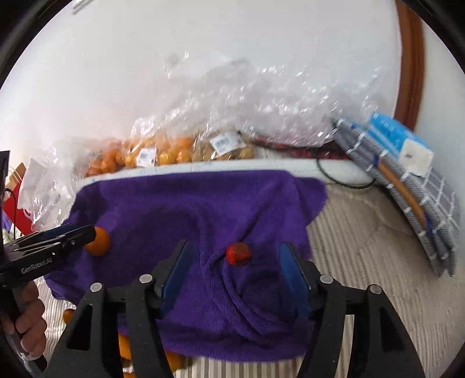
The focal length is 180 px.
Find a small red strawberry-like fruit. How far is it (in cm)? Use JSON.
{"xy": [238, 254], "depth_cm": 16.4}
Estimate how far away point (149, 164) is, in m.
0.299
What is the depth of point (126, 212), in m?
0.242
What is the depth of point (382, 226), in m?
0.186
